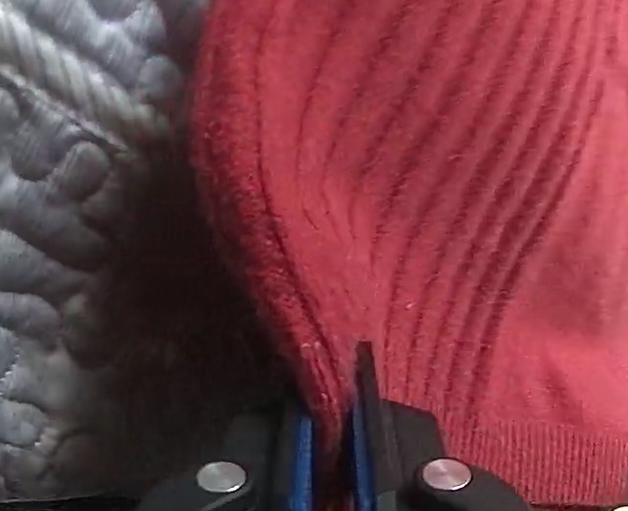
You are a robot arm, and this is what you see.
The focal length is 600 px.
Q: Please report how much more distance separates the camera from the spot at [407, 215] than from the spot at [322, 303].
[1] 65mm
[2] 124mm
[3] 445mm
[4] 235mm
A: 2
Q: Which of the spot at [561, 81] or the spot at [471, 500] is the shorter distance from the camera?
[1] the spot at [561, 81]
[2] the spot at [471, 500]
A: 2
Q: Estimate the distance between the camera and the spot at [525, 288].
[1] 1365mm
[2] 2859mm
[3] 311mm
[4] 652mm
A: 3
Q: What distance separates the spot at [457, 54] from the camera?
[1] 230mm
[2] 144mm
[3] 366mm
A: 1
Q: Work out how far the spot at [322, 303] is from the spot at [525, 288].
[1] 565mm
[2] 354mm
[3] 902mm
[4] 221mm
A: 4
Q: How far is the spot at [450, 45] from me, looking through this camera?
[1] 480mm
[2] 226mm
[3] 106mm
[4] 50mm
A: 2
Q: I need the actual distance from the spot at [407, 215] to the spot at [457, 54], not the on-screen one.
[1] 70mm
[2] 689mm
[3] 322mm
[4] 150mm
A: 1
